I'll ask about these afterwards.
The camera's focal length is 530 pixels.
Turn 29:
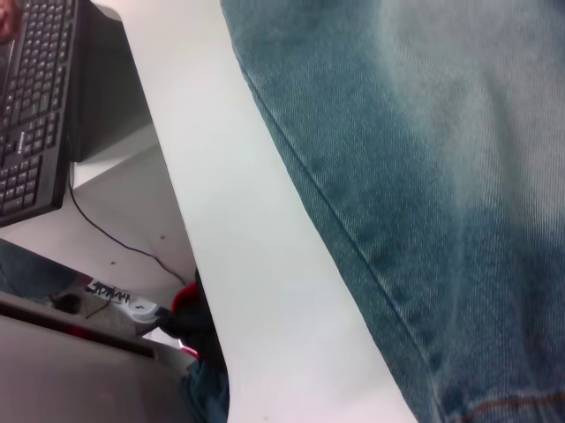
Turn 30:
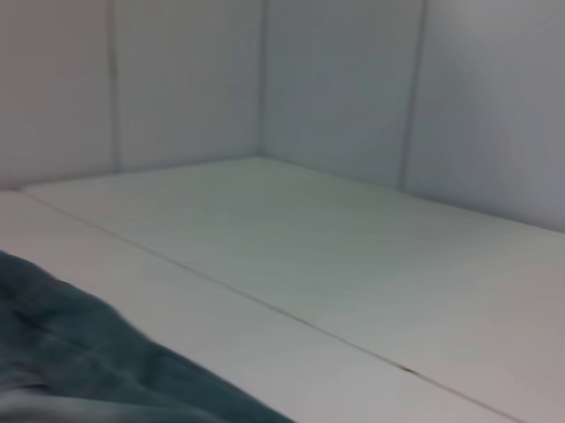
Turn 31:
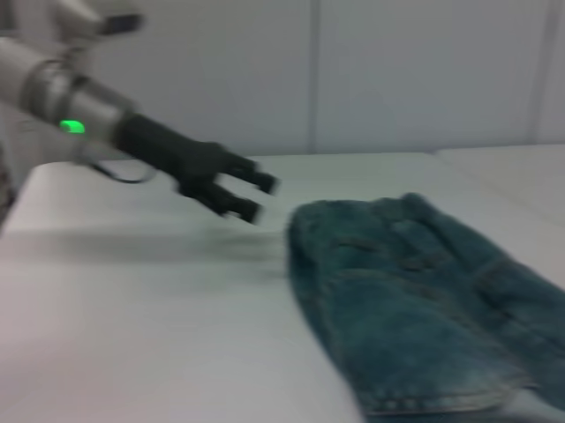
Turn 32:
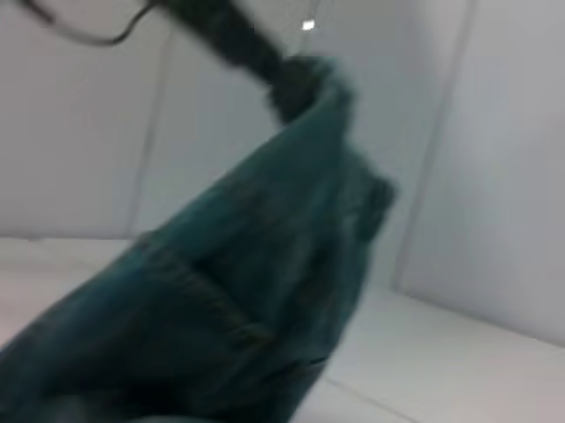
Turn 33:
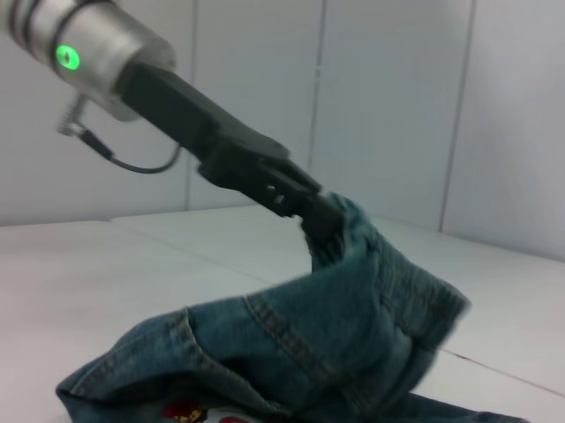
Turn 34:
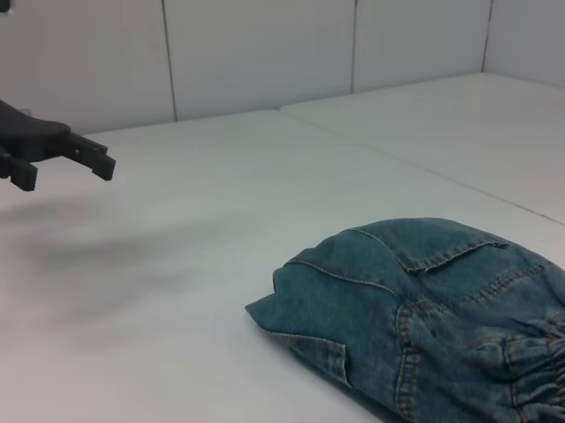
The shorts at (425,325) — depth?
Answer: 13.5 inches
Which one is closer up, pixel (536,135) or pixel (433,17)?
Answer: pixel (536,135)
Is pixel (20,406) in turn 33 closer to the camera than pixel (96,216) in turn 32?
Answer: yes
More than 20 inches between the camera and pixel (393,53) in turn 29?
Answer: no
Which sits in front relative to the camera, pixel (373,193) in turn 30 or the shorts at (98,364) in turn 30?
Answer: the shorts at (98,364) in turn 30
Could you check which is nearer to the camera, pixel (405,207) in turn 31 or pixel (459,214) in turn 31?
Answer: pixel (405,207) in turn 31
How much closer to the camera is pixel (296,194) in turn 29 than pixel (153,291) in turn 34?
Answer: 6.7 inches
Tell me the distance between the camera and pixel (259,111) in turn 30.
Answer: 48.6 inches
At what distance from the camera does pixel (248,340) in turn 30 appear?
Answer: 18.9 inches
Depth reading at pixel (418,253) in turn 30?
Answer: 29.3 inches
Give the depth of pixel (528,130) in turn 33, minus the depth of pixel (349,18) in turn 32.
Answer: -7.2 inches
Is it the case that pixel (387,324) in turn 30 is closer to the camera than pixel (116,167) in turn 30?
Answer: yes
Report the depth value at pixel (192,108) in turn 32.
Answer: 40.4 inches
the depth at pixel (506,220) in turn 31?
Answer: 24.1 inches
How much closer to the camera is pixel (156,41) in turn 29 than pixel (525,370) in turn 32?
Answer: 13.7 inches
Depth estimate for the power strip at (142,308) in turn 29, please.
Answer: 48.9 inches
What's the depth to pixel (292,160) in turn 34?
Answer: 30.3 inches
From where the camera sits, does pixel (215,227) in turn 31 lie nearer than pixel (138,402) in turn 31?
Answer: no
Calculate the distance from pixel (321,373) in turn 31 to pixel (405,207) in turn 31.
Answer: 7.6 inches
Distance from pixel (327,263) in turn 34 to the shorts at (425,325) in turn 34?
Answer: 3.6 inches
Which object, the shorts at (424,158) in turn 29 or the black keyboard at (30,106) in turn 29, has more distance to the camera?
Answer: the black keyboard
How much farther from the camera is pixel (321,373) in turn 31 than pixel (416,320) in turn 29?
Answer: 4.7 inches
